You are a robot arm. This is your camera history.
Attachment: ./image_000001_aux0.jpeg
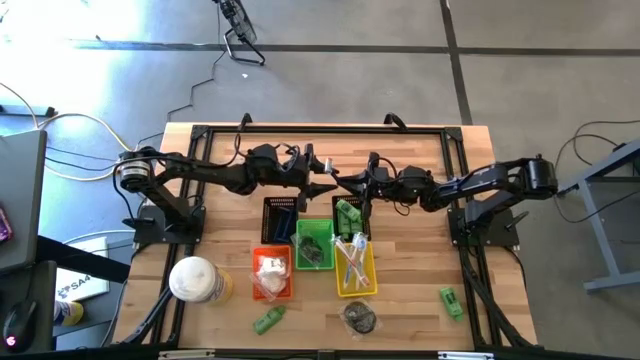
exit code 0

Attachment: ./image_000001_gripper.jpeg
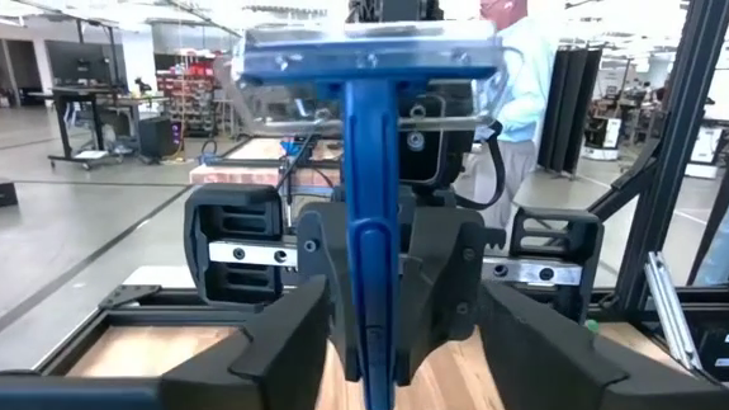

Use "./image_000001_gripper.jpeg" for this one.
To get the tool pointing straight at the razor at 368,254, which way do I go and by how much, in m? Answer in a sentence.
Move the gripper 0.010 metres left and 0.022 metres up.
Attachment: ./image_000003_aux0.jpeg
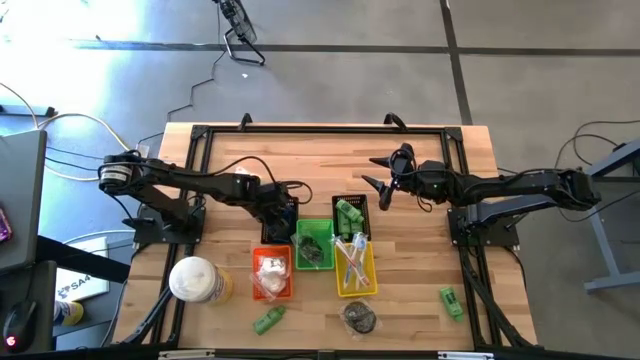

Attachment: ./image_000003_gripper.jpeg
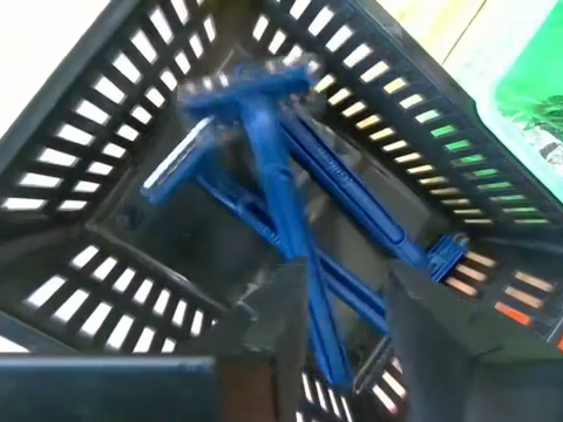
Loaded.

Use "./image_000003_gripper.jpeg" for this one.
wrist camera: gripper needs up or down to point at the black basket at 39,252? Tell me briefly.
Looks like up.
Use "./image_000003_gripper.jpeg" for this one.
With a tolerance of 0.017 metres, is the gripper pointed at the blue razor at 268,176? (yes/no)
No
